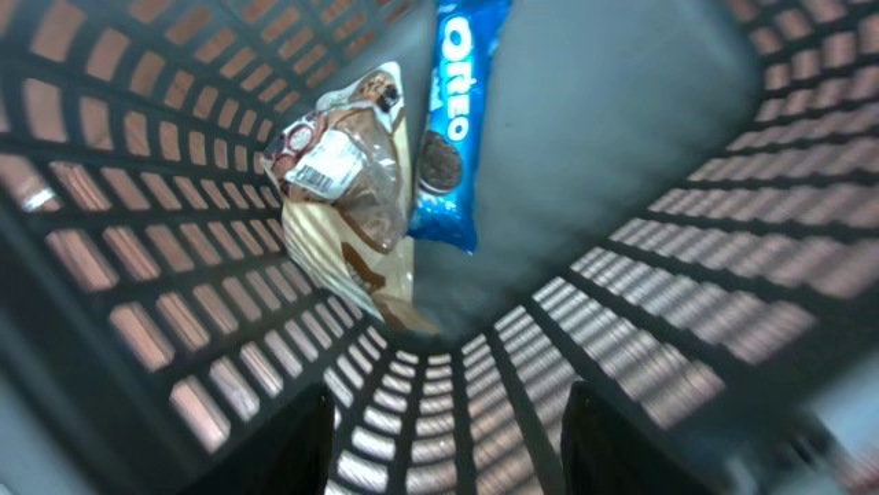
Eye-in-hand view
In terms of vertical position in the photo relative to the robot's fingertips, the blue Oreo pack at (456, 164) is further up.
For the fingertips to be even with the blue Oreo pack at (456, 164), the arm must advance 0.24 metres.
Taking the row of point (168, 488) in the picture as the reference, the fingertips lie above it.
